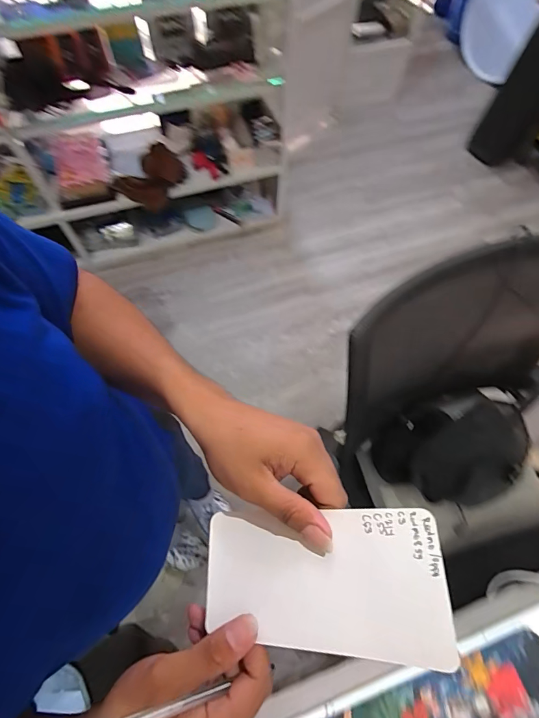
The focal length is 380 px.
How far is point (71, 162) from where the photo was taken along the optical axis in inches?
60.34

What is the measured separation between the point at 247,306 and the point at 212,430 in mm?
1410

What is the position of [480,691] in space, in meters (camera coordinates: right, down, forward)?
(0.295, 0.466, 0.533)

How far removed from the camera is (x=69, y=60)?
4.358ft

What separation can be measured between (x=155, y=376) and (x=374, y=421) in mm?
606

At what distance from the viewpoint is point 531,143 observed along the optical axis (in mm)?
1990

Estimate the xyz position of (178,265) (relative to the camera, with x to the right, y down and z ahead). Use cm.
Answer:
(-42.2, -43.8, 177.2)

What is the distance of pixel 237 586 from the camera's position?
282 mm

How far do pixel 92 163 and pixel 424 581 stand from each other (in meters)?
1.807

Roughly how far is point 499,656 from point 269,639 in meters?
0.499

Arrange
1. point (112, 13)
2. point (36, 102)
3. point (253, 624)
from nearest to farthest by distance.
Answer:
point (253, 624), point (112, 13), point (36, 102)

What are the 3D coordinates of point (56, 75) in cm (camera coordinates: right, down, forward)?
(-75.3, -100.0, 134.1)

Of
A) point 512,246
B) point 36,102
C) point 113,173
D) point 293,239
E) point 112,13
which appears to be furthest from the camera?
point 293,239

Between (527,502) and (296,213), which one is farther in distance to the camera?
(296,213)

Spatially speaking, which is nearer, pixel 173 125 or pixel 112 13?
pixel 112 13

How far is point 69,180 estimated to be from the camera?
4.948 feet

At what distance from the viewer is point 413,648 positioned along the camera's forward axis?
0.220 metres

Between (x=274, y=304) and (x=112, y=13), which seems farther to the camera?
(x=274, y=304)

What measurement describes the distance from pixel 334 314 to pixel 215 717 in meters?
1.472

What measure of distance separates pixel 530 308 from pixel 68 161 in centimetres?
168.8

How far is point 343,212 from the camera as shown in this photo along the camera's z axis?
1.871 meters

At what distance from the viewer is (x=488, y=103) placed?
2.213 m

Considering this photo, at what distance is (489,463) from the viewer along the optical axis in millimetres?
793
